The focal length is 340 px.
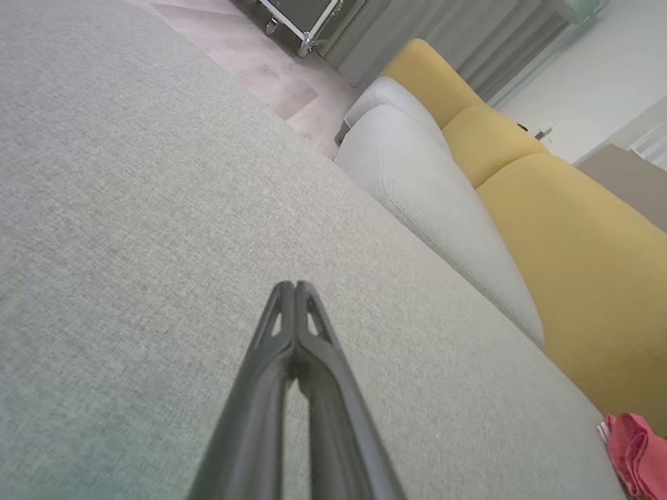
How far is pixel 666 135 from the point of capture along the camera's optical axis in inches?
63.90

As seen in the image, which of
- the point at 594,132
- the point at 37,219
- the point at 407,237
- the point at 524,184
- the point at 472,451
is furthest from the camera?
the point at 594,132

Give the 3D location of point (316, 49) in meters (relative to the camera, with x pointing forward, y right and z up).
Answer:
(3.188, -0.161, 1.853)

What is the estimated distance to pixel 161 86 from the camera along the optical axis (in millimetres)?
252

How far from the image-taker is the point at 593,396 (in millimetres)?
755

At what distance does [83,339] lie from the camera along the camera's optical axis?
114 mm

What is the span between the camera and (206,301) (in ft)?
0.518

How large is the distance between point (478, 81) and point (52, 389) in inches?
152.96

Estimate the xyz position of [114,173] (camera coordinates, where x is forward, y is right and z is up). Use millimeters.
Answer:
(166, -114, 41)

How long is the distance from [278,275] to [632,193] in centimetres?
170.5

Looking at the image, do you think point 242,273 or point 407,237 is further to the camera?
point 407,237

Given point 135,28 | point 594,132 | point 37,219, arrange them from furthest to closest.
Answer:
point 594,132
point 135,28
point 37,219

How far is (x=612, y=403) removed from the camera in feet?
2.461

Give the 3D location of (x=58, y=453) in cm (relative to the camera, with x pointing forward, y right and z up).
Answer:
(9.3, -8.7, -6.5)

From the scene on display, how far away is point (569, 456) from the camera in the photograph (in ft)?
1.081

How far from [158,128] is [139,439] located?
186 millimetres

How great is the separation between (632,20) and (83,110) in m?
3.228

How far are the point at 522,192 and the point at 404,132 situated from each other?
1.901 ft

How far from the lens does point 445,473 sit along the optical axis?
0.658 feet

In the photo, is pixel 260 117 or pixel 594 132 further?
pixel 594 132

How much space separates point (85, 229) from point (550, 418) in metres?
0.430

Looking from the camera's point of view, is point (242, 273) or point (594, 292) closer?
point (242, 273)

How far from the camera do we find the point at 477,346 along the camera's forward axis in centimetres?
33.6
